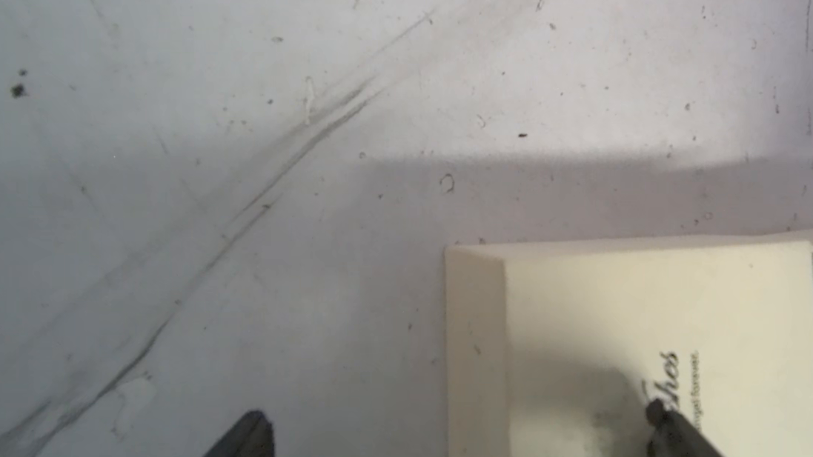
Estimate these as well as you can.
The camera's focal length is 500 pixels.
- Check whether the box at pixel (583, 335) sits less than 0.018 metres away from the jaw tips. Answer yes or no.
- No.
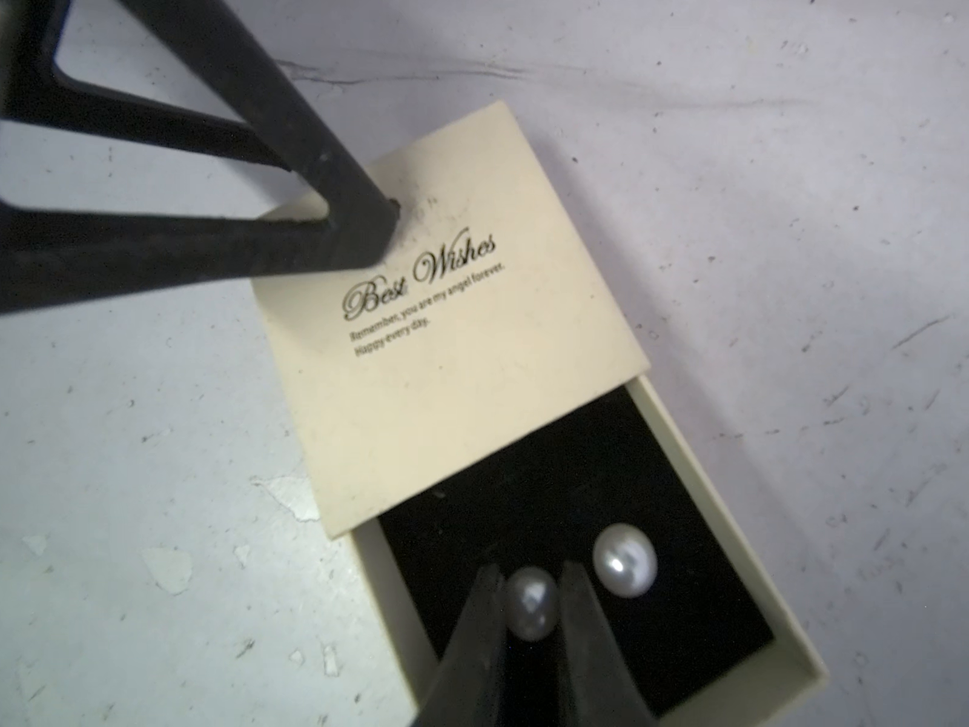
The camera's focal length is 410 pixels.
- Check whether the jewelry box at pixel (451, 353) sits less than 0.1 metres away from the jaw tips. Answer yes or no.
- Yes.
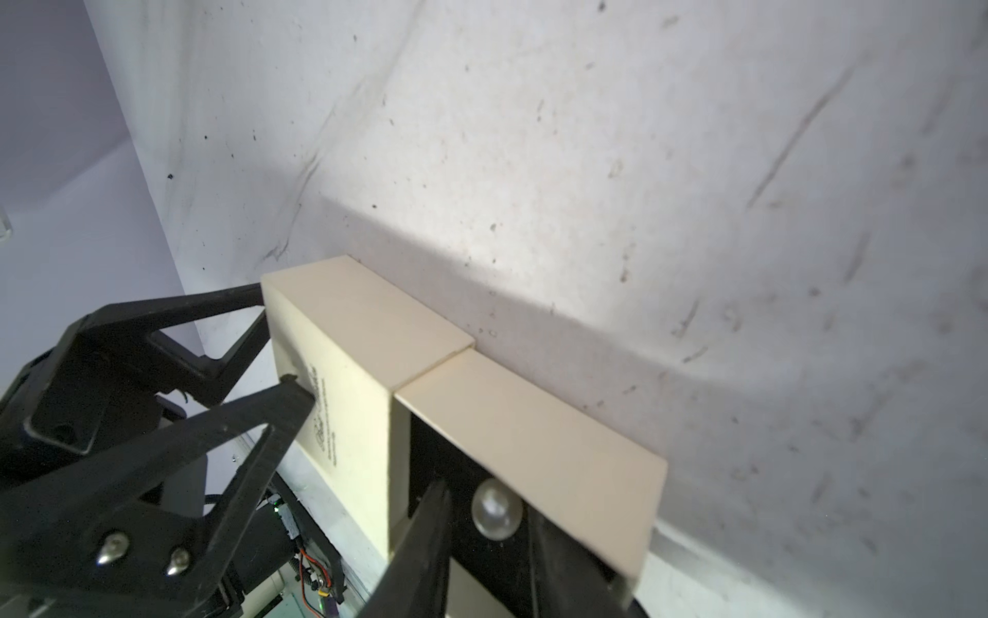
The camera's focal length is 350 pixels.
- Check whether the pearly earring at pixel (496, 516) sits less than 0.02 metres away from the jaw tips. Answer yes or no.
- Yes.
